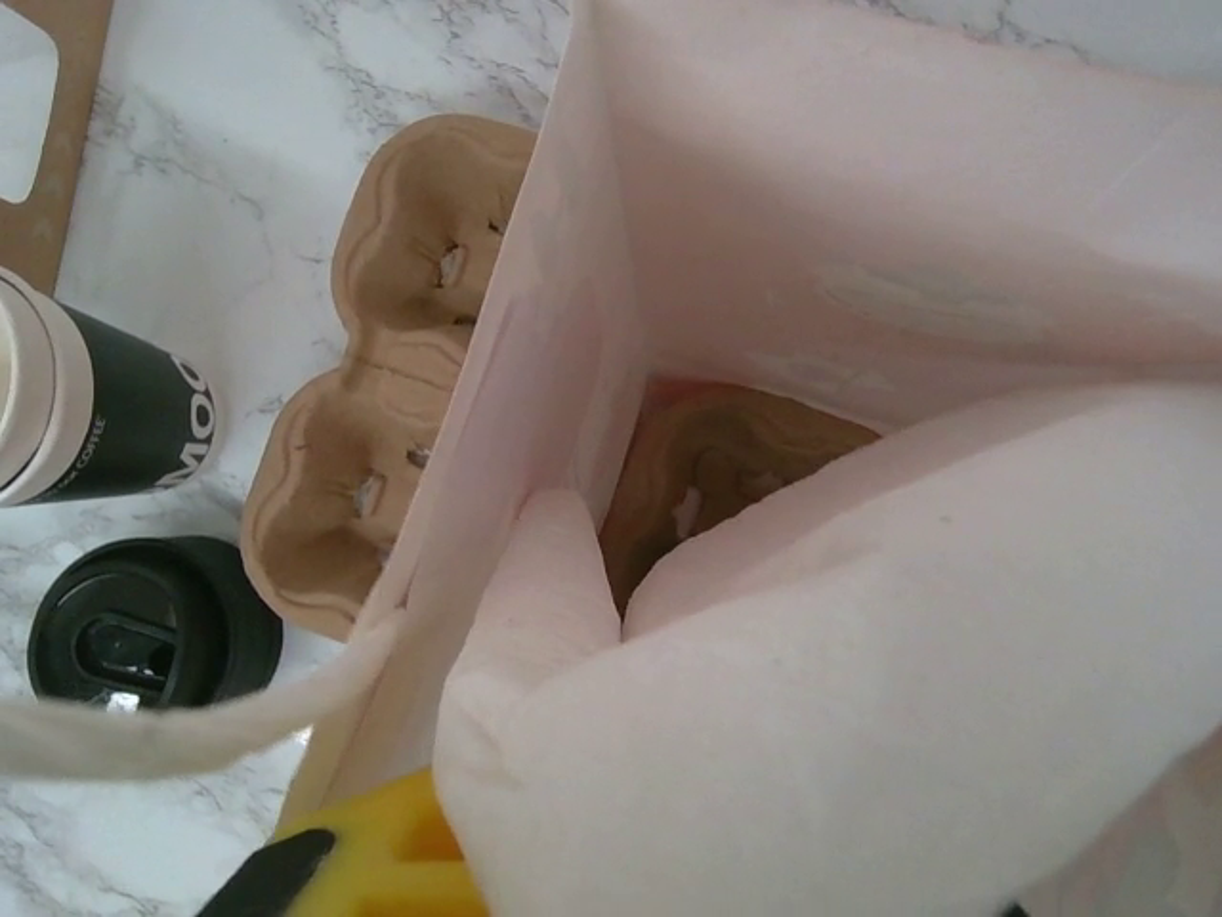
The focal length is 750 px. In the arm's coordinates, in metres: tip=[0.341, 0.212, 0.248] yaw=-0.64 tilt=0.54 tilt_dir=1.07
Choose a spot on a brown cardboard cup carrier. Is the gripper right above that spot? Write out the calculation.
Brown cardboard cup carrier: pixel (382, 383)
Where the gripper would land: (661, 605)
Offset right in the image ≈ -0.108 m
Offset up in the image ≈ 0.089 m
Image right, in the arm's axes = (cos(yaw), sin(yaw)) = (cos(-0.64), sin(-0.64)) = (0.802, -0.597)
Image up, in the arm's axes = (-sin(yaw), cos(yaw)) = (0.597, 0.802)
Move = offset right × image right + offset up × image up = -0.108 × (0.802, -0.597) + 0.089 × (0.597, 0.802) = (-0.033, 0.136) m
New position = tip + move = (0.341, 0.212) + (-0.033, 0.136) = (0.308, 0.348) m
Distance to move = √((-0.033)² + 0.136²) = 0.140 m
Lined up (within 0.02 m)? 0.140 ≥ 0.02, so no
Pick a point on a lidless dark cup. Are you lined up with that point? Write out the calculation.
Lidless dark cup: pixel (96, 423)
Where the gripper would land: (661, 605)
Offset right in the image ≈ -0.197 m
Offset up in the image ≈ 0.067 m
Image right, in the arm's axes = (cos(yaw), sin(yaw)) = (cos(-0.64), sin(-0.64)) = (0.802, -0.597)
Image up, in the arm's axes = (-sin(yaw), cos(yaw)) = (0.597, 0.802)
Move = offset right × image right + offset up × image up = -0.197 × (0.802, -0.597) + 0.067 × (0.597, 0.802) = (-0.118, 0.171) m
New position = tip + move = (0.341, 0.212) + (-0.118, 0.171) = (0.223, 0.383) m
Distance to move = √((-0.118)² + 0.171²) = 0.208 m
Lined up (within 0.02 m)? 0.208 ≥ 0.02, so no
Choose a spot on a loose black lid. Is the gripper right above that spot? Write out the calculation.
Loose black lid: pixel (153, 629)
Where the gripper would land: (661, 605)
Offset right in the image ≈ -0.201 m
Offset up in the image ≈ -0.009 m
Image right, in the arm's axes = (cos(yaw), sin(yaw)) = (cos(-0.64), sin(-0.64)) = (0.802, -0.597)
Image up, in the arm's axes = (-sin(yaw), cos(yaw)) = (0.597, 0.802)
Move = offset right × image right + offset up × image up = -0.201 × (0.802, -0.597) + (-0.009) × (0.597, 0.802) = (-0.167, 0.113) m
New position = tip + move = (0.341, 0.212) + (-0.167, 0.113) = (0.174, 0.325) m
Distance to move = √((-0.167)² + 0.113²) = 0.202 m
Lined up (within 0.02 m)? 0.202 ≥ 0.02, so no
